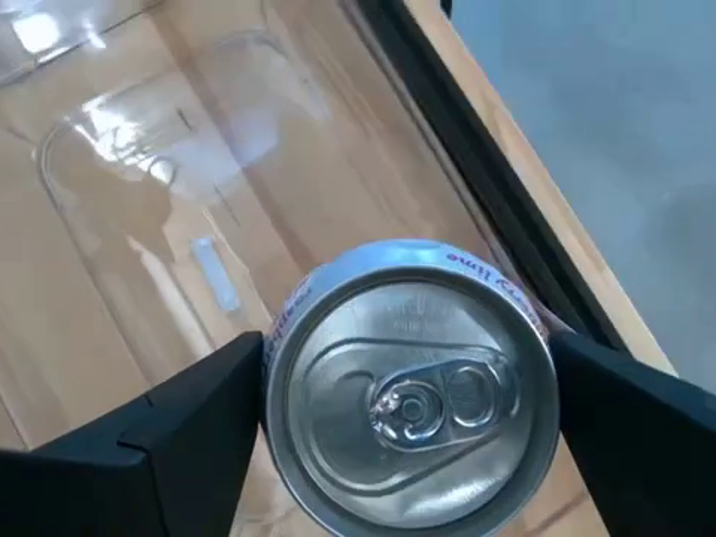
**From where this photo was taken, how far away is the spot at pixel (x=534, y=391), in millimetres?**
93

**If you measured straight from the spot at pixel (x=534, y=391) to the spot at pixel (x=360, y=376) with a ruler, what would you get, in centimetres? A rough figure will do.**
3

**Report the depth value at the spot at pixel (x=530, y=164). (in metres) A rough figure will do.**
0.25

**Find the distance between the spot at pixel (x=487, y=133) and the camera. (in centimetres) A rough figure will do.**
25

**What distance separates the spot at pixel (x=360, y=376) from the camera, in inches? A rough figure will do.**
4

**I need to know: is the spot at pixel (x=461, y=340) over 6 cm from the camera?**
yep

